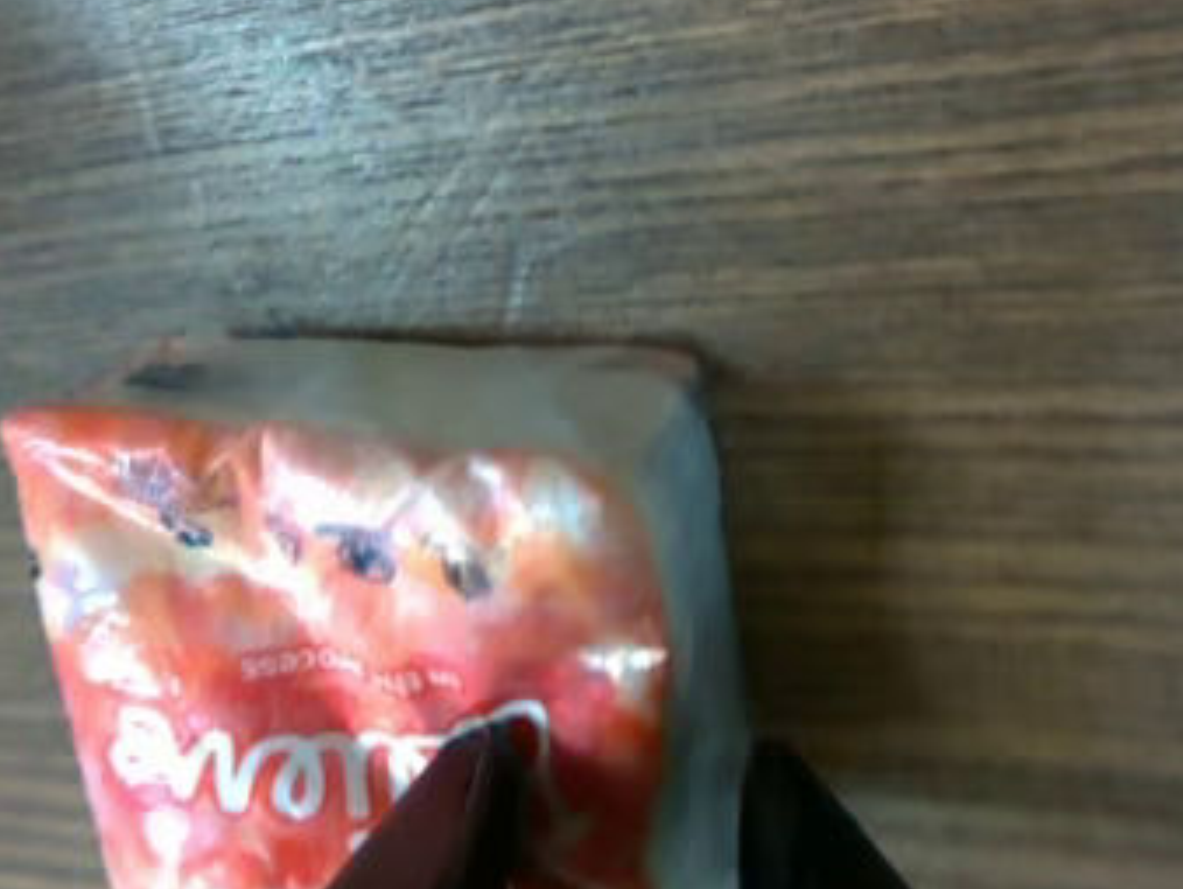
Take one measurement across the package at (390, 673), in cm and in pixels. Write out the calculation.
Real size ≈ 6.1 cm
Edges: (57, 673), (736, 673)
Size in pixels = 736 - 57 = 679 px
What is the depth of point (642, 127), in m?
0.092
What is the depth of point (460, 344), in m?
0.103
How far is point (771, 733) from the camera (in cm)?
10.2
